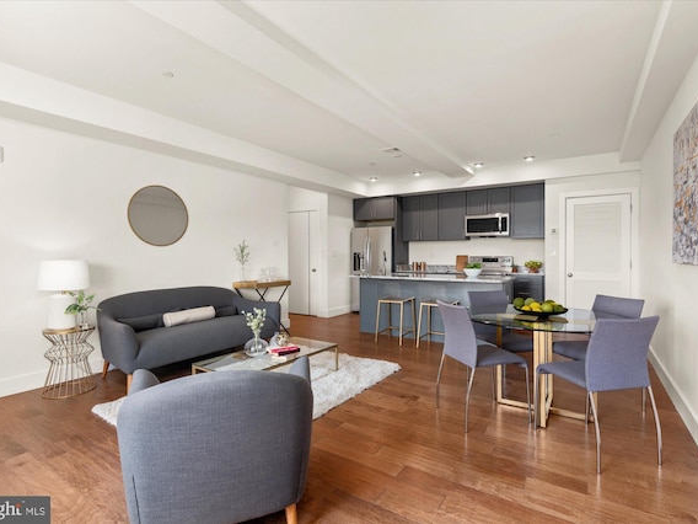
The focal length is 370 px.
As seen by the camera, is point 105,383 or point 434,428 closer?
point 434,428

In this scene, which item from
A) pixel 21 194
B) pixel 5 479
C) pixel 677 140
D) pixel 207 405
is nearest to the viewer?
pixel 207 405

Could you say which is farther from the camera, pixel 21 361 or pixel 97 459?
pixel 21 361

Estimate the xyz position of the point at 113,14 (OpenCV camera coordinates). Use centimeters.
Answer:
(-145, -152, 235)

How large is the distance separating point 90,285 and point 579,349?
4.49m

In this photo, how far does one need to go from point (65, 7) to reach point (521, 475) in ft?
12.6

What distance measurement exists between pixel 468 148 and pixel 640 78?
2268mm

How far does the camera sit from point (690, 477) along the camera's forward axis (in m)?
2.02

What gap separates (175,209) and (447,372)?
3.79m

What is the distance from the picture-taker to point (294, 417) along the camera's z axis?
1.51 metres

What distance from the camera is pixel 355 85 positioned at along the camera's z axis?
10.5 ft

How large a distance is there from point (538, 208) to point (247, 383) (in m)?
6.09

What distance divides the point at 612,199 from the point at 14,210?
7.11 m

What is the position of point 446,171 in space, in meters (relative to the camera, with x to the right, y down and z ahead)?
(1.57, -1.44, 5.95)

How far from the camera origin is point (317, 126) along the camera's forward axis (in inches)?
168

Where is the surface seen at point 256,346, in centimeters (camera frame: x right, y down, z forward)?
(-83, 76, 339)

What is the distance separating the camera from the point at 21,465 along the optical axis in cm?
229

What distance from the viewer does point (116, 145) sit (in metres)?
4.17

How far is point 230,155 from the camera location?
187 inches

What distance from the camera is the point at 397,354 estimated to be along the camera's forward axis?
180 inches

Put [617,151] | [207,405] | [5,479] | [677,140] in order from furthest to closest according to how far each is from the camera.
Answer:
[617,151] → [677,140] → [5,479] → [207,405]

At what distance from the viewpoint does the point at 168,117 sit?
13.4 feet

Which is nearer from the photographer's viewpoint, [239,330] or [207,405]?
[207,405]
